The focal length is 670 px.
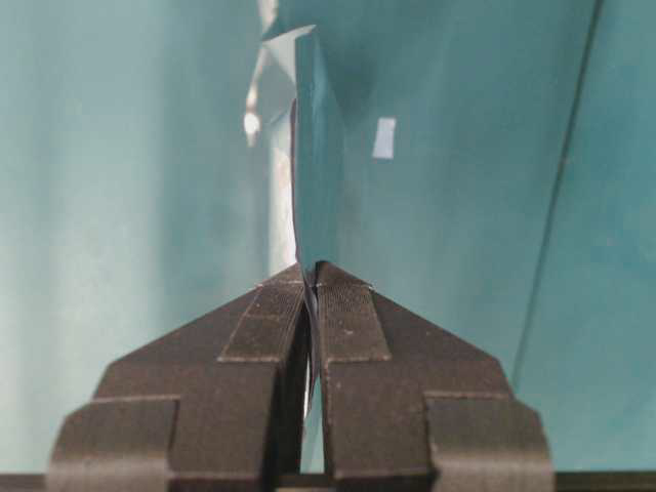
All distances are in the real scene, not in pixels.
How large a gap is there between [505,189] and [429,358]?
239 mm

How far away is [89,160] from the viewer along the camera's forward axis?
0.946 ft

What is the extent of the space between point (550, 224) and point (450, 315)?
0.215ft

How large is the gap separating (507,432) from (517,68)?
0.806 feet

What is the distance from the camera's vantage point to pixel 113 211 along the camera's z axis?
0.978 feet

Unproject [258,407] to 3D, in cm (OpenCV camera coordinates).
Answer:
(-0.8, 2.0, 8.7)

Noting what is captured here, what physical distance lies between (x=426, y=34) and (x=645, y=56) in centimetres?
10.0

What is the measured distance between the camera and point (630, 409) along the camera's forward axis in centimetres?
37.1

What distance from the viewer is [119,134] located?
285 millimetres

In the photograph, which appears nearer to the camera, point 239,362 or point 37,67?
point 239,362

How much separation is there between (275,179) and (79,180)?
85mm

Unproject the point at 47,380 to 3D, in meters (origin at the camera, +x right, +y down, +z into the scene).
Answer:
(-0.136, 0.061, 0.328)

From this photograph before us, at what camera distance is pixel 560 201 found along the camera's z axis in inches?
12.51

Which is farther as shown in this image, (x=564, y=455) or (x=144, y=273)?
(x=564, y=455)

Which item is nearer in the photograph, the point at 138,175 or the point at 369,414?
the point at 369,414

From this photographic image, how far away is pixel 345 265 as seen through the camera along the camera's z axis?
32.0 centimetres

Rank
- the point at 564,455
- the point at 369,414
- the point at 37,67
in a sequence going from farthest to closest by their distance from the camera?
the point at 564,455 > the point at 37,67 > the point at 369,414

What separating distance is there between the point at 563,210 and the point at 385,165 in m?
0.091

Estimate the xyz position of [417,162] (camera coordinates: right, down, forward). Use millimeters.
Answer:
(43, -43, 303)

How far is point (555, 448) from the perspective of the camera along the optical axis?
0.376 m

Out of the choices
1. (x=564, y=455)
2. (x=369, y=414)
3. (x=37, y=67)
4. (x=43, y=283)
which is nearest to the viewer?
(x=369, y=414)

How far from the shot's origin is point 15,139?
0.282 metres

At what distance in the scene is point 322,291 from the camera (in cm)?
12.8
